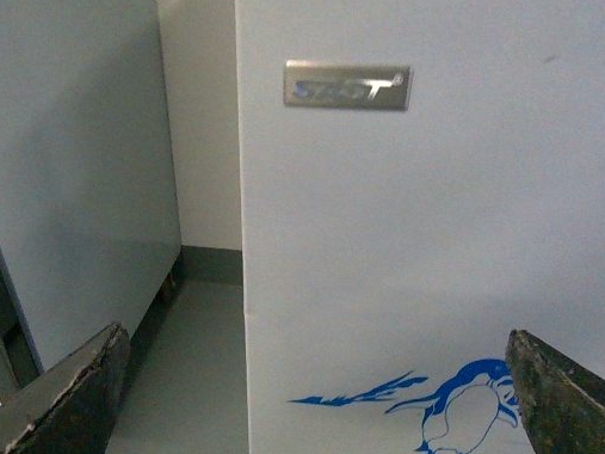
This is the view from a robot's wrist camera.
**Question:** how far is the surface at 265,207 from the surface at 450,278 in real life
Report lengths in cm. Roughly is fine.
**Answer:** 14 cm

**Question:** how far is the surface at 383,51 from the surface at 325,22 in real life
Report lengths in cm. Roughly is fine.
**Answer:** 4 cm

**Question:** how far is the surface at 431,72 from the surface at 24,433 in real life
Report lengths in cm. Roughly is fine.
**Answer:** 26 cm

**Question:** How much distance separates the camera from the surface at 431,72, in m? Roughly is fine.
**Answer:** Estimated at 0.27 m.

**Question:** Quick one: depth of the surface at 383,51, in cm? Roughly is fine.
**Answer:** 27 cm or so.

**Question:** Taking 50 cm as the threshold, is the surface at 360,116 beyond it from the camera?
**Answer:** No.

